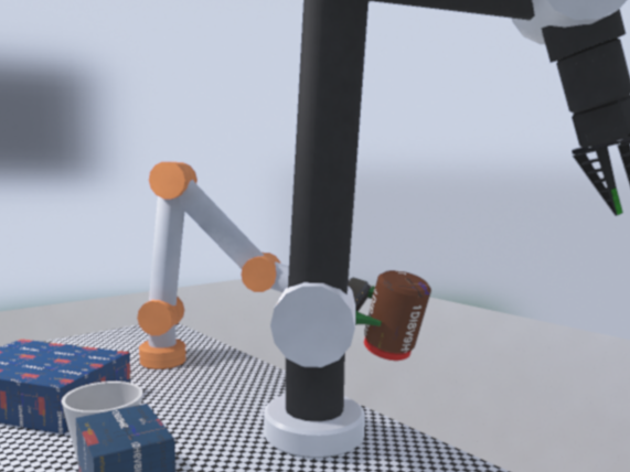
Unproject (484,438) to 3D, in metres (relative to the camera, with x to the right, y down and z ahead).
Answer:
(0.813, 0.972, 2.626)

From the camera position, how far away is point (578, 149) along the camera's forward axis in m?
0.67

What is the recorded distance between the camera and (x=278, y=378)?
0.90 metres

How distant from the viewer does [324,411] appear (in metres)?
0.67

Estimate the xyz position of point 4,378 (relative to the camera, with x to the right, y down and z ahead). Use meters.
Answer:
(-0.414, 0.191, 0.708)

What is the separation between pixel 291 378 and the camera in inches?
26.67

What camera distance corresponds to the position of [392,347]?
885 mm

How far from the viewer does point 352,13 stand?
0.62 meters

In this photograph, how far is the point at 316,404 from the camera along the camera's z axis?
2.189 ft

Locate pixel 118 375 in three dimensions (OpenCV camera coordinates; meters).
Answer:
(-0.294, 0.209, 0.802)

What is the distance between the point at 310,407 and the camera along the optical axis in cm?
66.8

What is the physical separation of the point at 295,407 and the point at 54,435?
0.32m

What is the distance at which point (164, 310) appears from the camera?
3.028ft

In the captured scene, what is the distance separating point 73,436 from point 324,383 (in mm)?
295

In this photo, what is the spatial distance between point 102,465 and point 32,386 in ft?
1.18

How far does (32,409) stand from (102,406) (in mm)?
118
